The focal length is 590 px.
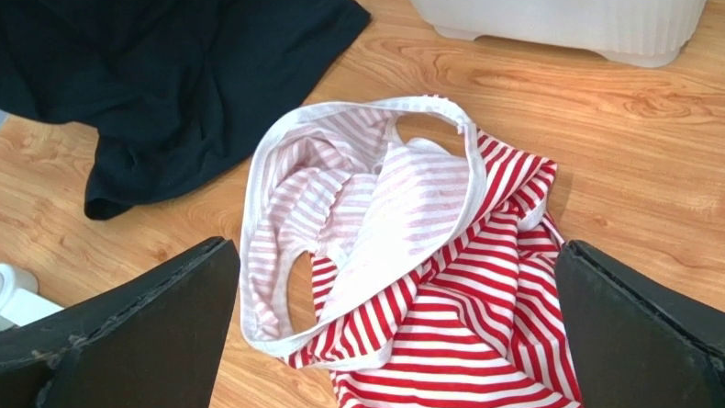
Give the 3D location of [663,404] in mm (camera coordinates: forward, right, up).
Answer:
(86, 45, -30)

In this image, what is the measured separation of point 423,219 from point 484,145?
0.097 m

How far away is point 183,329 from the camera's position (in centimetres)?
11.8

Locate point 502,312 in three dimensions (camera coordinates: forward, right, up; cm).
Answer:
(35.6, 8.5, -6.6)

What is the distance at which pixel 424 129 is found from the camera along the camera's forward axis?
1.632 feet

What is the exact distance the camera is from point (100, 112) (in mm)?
583

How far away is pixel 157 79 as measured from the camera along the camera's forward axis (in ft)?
1.961

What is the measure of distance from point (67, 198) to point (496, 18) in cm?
46.6

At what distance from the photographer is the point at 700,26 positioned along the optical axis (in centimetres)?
44.0

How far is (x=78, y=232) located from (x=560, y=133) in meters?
0.465

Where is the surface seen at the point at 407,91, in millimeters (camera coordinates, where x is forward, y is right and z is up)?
(521, 41, 100)

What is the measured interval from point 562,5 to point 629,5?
0.045 metres

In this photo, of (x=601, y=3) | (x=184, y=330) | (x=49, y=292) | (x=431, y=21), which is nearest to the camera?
(x=184, y=330)

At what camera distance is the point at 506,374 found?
0.330m

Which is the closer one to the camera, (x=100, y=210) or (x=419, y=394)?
(x=419, y=394)

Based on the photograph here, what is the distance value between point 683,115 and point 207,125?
416 millimetres

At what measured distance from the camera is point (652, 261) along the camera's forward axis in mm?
381

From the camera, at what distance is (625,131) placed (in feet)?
1.399

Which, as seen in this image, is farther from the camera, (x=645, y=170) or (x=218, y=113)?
(x=218, y=113)

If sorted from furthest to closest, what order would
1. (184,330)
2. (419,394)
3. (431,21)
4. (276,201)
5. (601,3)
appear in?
(431,21)
(276,201)
(601,3)
(419,394)
(184,330)

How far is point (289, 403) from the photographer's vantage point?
43.5 cm

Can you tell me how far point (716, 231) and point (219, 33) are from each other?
19.88 inches

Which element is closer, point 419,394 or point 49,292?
point 419,394
